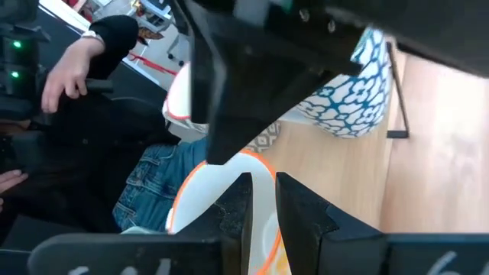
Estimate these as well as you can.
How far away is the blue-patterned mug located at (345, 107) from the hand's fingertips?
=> Around 10.3cm.
